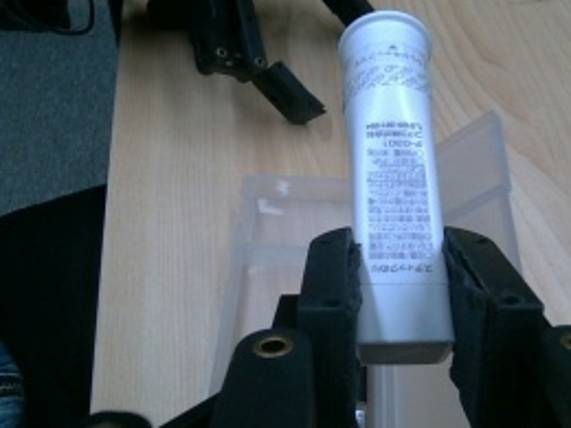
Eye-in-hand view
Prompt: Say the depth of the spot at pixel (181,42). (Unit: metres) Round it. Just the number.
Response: 0.34

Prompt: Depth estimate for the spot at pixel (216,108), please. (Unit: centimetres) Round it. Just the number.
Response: 31

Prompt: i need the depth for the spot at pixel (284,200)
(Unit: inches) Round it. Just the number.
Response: 11

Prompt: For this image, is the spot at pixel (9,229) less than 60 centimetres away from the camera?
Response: yes

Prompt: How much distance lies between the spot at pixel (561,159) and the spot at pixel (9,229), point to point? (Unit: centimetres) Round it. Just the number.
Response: 39

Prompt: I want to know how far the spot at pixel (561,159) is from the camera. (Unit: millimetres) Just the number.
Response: 267

